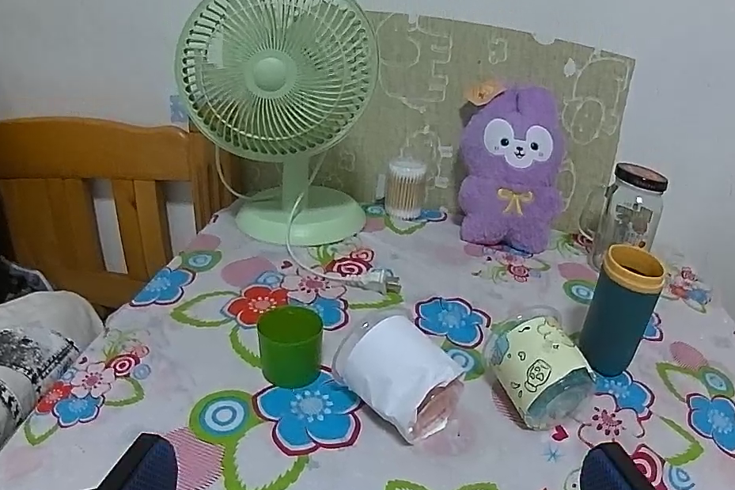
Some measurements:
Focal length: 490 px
<question>What's the minimum gripper opening that fits around the white cup seen at (403,377)?</question>
<answer>6.3 cm.</answer>
<question>I want to know how far the small green cup seen at (289,345) is from the camera.</question>
<answer>35.2 cm.</answer>
<question>What is the real-world size of the small green cup seen at (289,345) at its longest?</question>
<answer>6.9 cm.</answer>
<question>To grasp the small green cup seen at (289,345), what opening width is needed?</question>
<answer>4.7 cm.</answer>
<question>What distance is the teal cup seen at (622,317) from the camera at?</question>
<answer>37.8 cm.</answer>
<question>Find the distance between the yellow cup seen at (539,377) and the camera.</question>
<answer>32.9 cm.</answer>
